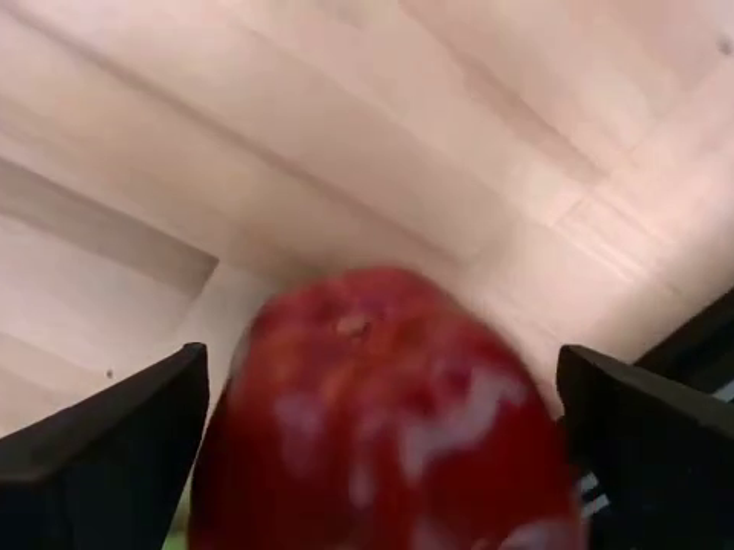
How far left or right of the fingertips is the fruit? That's 4 millimeters left.
